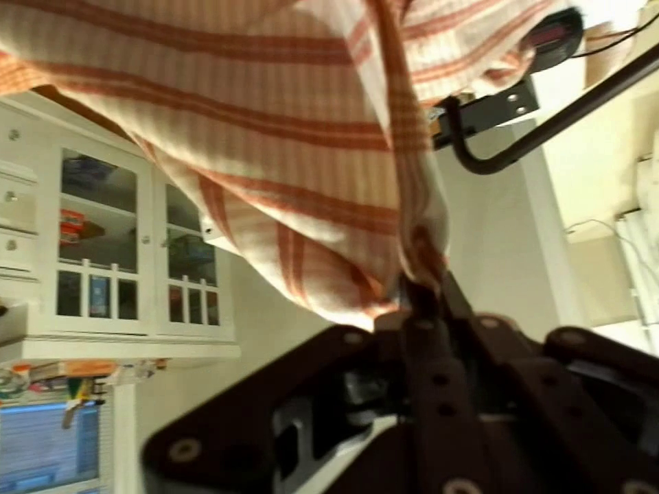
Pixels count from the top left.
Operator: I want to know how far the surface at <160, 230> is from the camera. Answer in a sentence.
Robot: I'd estimate 95.8 inches.
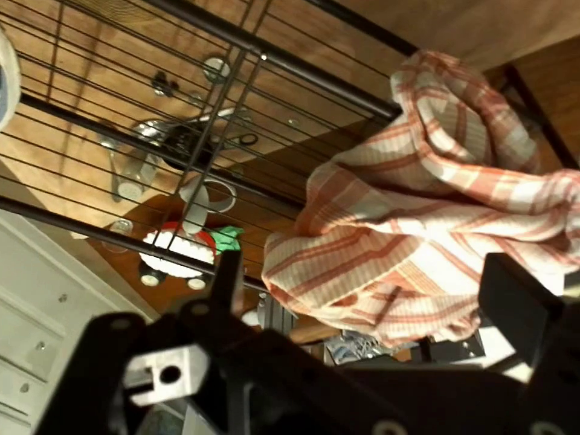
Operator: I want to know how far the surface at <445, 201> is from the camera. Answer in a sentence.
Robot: I'd estimate 16.9 inches.
